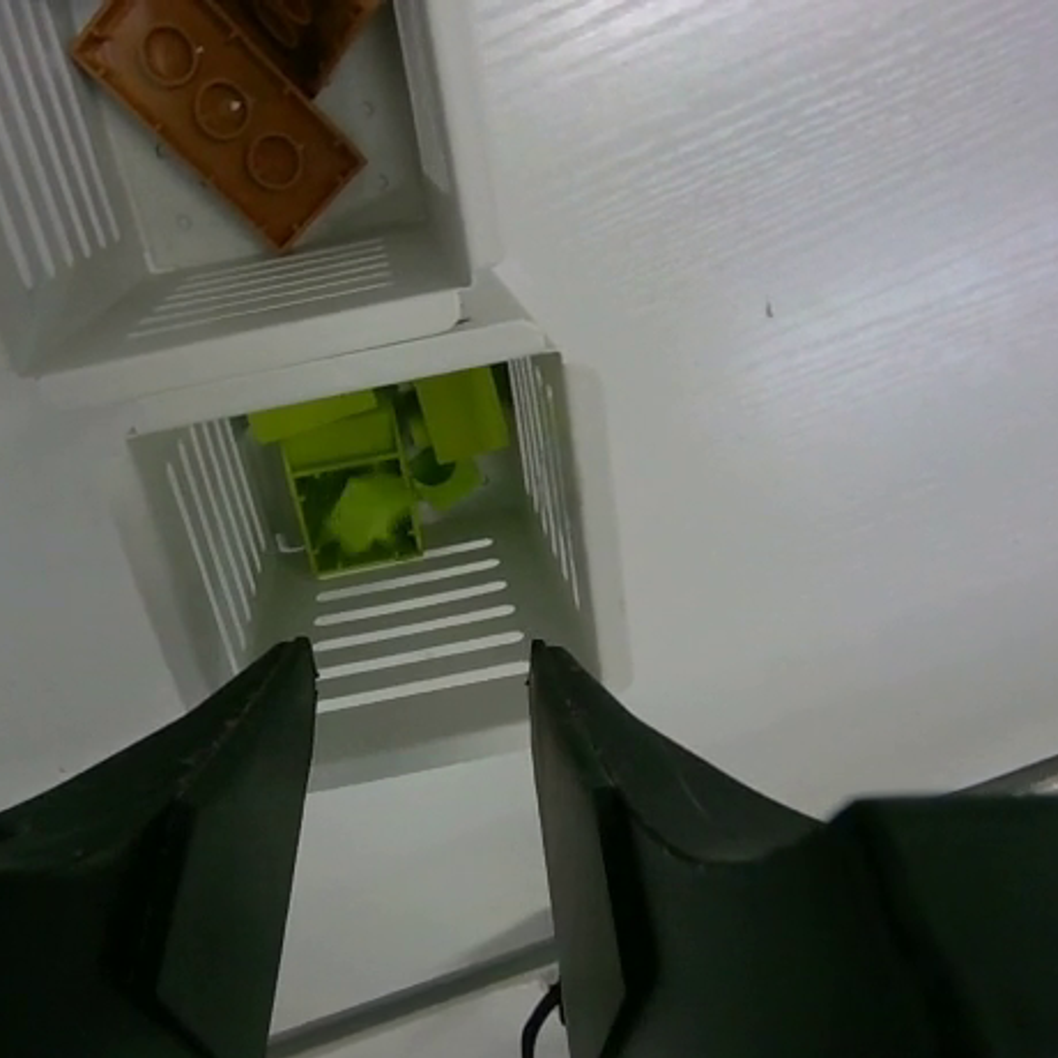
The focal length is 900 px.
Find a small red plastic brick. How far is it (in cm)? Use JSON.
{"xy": [182, 67], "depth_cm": 20.8}
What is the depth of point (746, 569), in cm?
29.1
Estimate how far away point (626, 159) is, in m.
0.23
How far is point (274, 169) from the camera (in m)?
0.22
